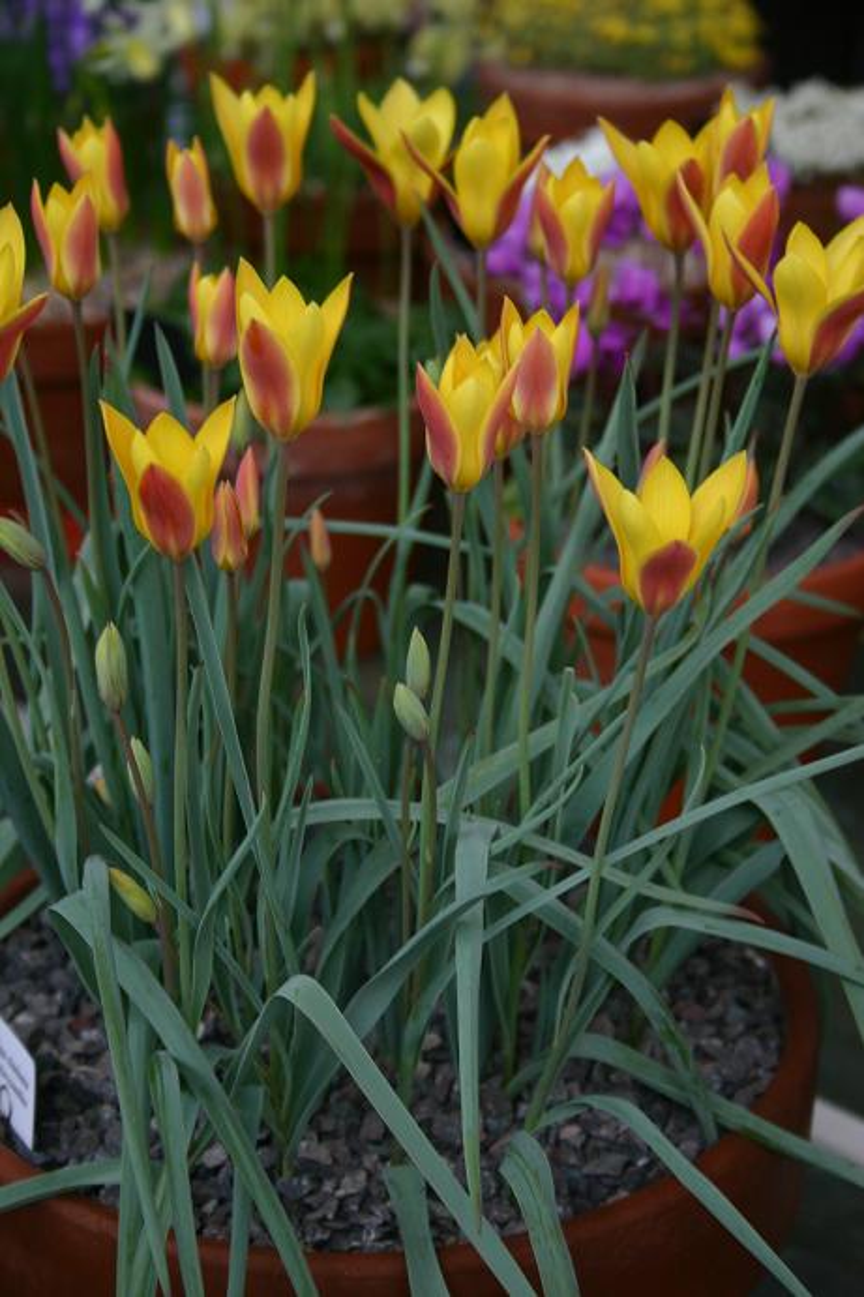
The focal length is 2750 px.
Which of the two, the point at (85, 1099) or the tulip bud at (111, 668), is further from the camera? point at (85, 1099)
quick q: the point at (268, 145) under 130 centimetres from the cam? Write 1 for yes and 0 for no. 1
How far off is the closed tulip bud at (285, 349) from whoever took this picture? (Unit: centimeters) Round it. 86
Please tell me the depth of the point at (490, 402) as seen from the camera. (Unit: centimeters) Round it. 87
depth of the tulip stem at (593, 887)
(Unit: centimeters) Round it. 94
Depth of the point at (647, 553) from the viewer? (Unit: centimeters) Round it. 85
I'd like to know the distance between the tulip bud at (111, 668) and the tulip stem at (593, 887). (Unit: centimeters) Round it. 18
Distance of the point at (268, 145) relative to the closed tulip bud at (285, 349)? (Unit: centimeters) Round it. 20
